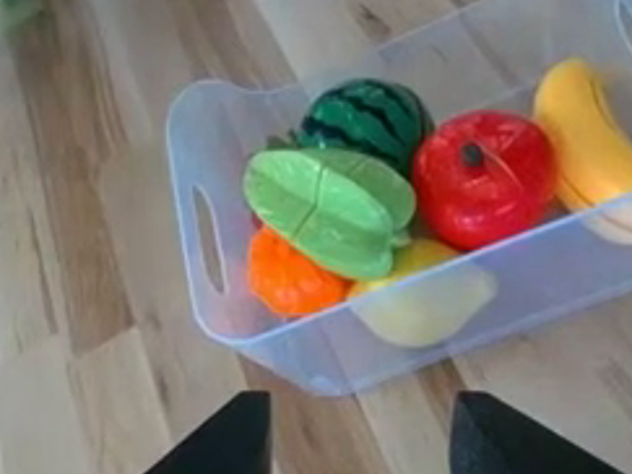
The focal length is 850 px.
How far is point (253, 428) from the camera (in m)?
0.09
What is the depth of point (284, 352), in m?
0.31
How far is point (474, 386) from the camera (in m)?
0.35
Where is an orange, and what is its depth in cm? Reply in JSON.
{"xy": [292, 274], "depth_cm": 34.4}
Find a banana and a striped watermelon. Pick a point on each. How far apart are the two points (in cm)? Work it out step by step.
Banana: at (602, 136), depth ~ 32.8 cm
Striped watermelon: at (368, 121), depth ~ 34.7 cm
Gap in the image plane ~ 9.0 cm
Depth gap = 34.7 - 32.8 = 1.9 cm
Total distance = sqrt(gap in the image plane**2 + depth gap**2) = sqrt(9.0**2 + 1.9**2) = 9.2 cm
